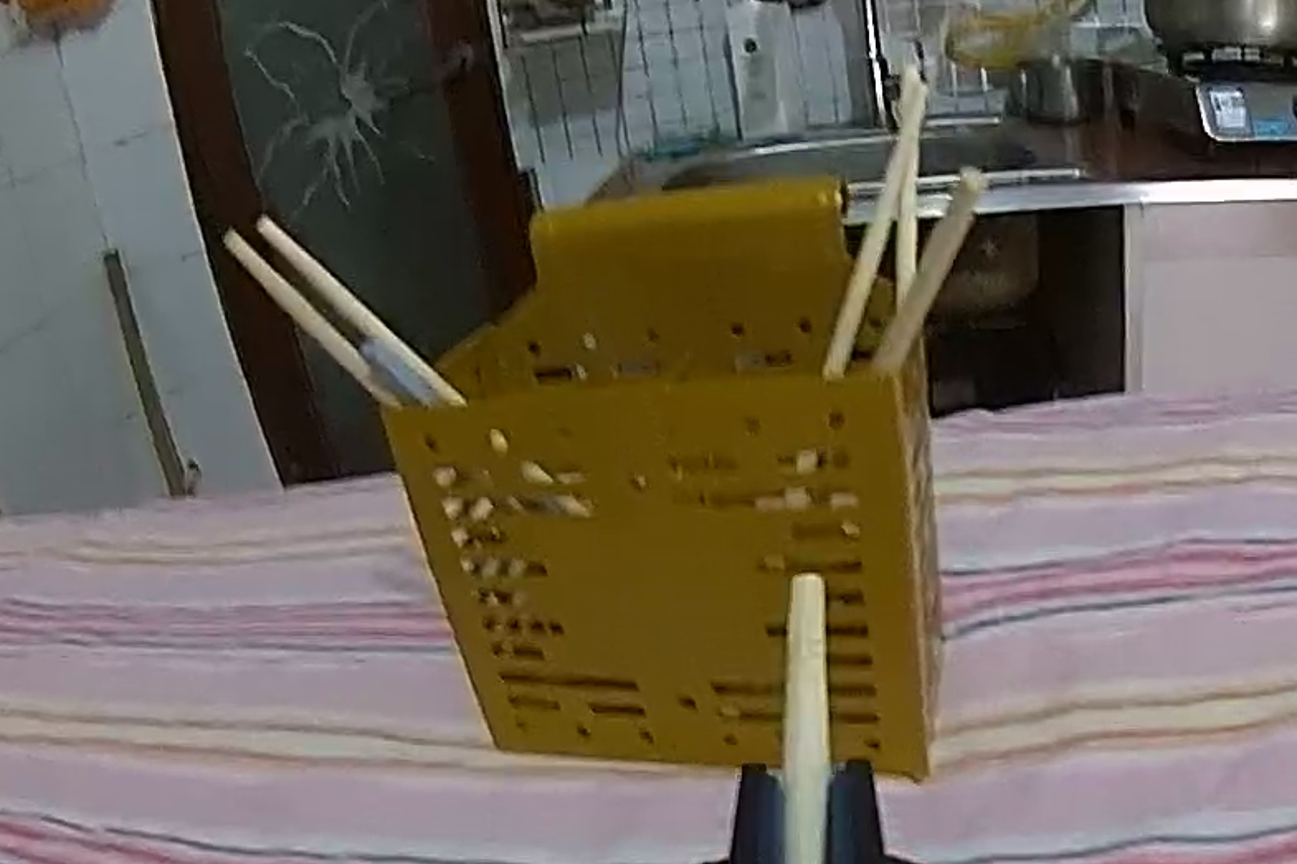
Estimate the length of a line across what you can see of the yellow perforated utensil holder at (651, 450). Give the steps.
Real size ≈ 18.4 cm
Edges: (644, 197), (677, 762)
Size in the image = √((677 - 644)² + (762 - 197)²) = 566 px
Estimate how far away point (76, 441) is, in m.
1.493
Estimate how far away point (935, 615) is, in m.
0.328
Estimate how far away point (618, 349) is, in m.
0.340
